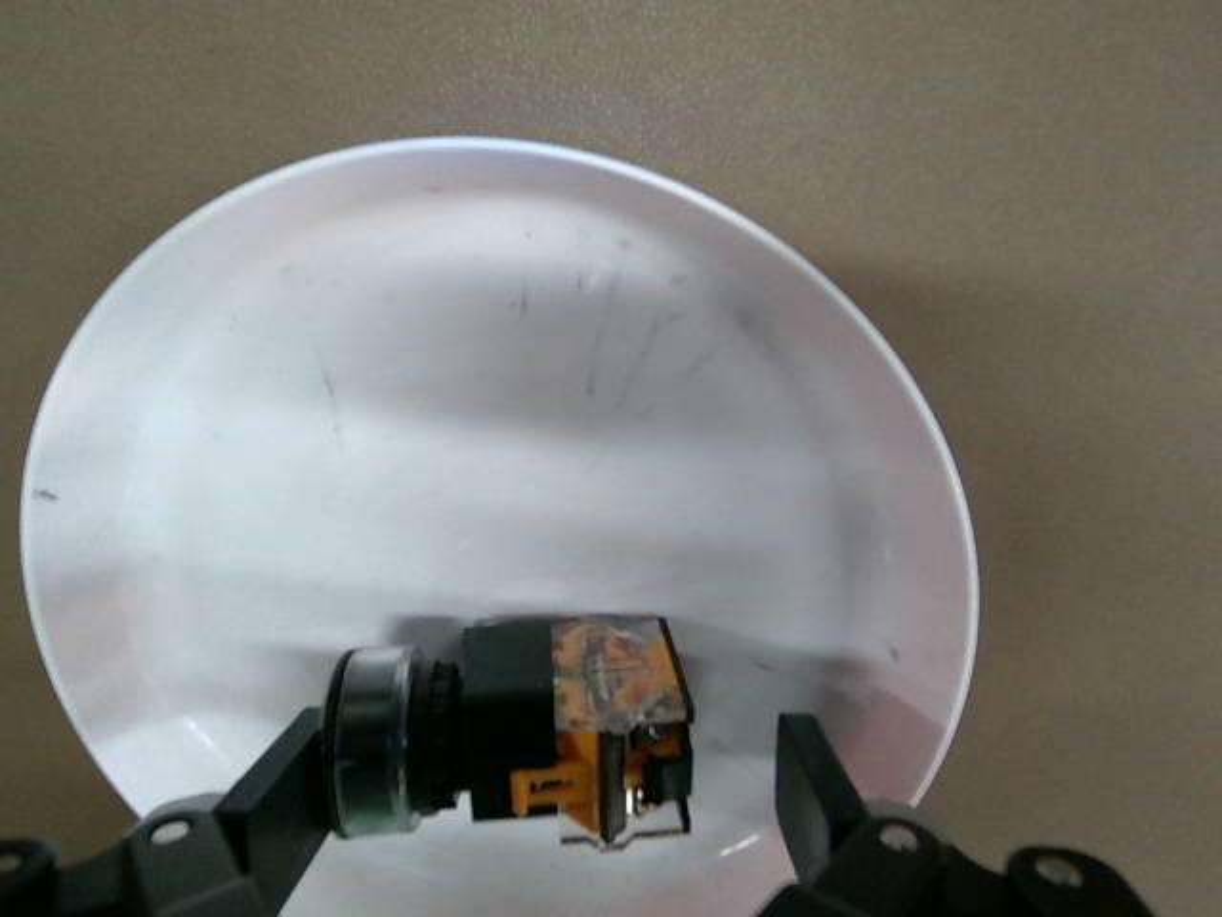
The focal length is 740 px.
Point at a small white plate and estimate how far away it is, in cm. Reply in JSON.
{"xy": [422, 386], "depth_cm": 14.6}
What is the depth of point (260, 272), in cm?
13.5
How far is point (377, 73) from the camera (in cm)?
13.1
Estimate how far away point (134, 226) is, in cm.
14.2
